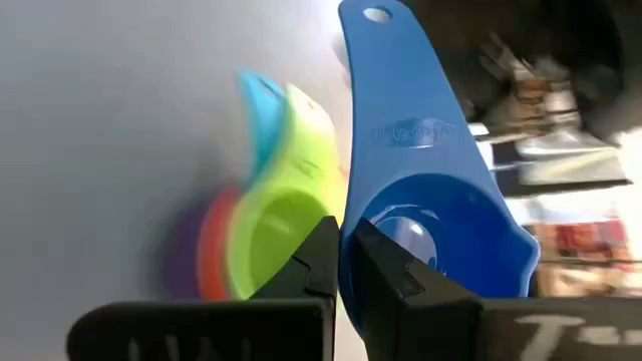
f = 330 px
**Question:** What move in the plane at right angles to the fingers makes the tool tip face the blue cup at (431, 221) head-on (cm)?
**Answer:** right by 3.1 centimeters, up by 0.0 centimeters

**Question:** How far vertically does the handle at (376, 40) sit from the gripper's forward line, in the gripper's own frame (cm)?
**Answer:** up by 6.2 centimeters

**Question:** I need to line up with the handle at (376, 40). How far sideways (cm)?
**Answer:** right by 1.3 centimeters

**Question:** how far in front of the tool tip is the handle at (376, 40), along the approach
Measure in cm.
**Answer:** 5.1 centimeters

